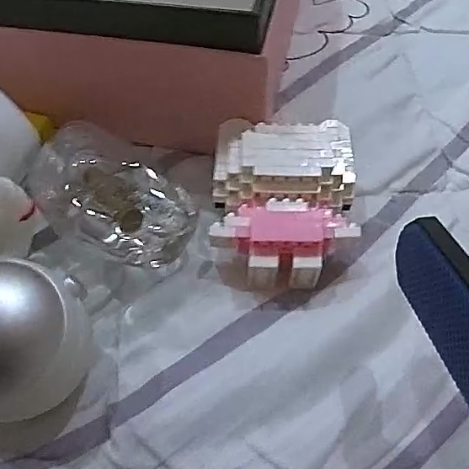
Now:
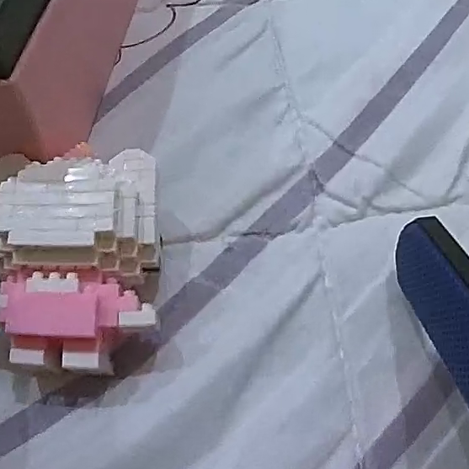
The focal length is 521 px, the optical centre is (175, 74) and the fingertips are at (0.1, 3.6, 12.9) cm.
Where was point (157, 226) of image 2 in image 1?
[354, 172]
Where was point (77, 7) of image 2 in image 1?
[280, 16]
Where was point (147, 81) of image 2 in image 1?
[314, 84]
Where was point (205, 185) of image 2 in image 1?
[368, 158]
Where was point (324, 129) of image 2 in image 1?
[449, 125]
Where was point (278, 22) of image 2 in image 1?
[406, 50]
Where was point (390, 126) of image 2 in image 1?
out of view
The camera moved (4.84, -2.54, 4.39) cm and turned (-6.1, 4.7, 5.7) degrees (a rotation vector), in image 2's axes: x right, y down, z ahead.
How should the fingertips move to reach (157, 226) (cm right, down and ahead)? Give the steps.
In image 1: (354, 172)
Lens distortion: too large to triangulate
Depth ≈ 11.8 cm
Right of the camera = (x - centre x) * depth / focal length = (157 - 175) * 11.8 / 521 = -0.4 cm
Down from the camera = (y - centre y) * depth / focal length = (226 - 74) * 11.8 / 521 = 3.4 cm
Offset = (right, down, depth) - fingertips = (-0.4, 3.4, 11.8) - (0.1, 3.6, 12.9) = (-0.5, -0.2, -1.1) cm
Between the fingers? yes
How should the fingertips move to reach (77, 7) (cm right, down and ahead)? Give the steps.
In image 1: (280, 16)
Lens distortion: small
With the camera's turn undone = (280, 16) rotated by (6.1, -4.7, -5.7) degrees = (229, -48)
Parallax in x = 229 - 77 = 152 px
Pixels from centre = 229 - 175 = 54 px
Depth = (focal length * move right - pixels from centre * move ahead) / parallax = (521 * 4.84 - 54 * 4.39) / 152 = (2521.64 - 237.06) / 152 = 2284.58 / 152 = 15.0 cm
Right of the camera = (x - centre x) * depth / focal length = (77 - 175) * 15.0 / 521 = -2.8 cm
Down from the camera = (y - centre y) * depth / focal length = (7 - 74) * 15.0 / 521 = -1.9 cm
Offset = (right, down, depth) - fingertips = (-2.8, -1.9, 15.0) - (0.1, 3.6, 12.9) = (-2.9, -5.5, 2.1) cm
Between the fingers? no
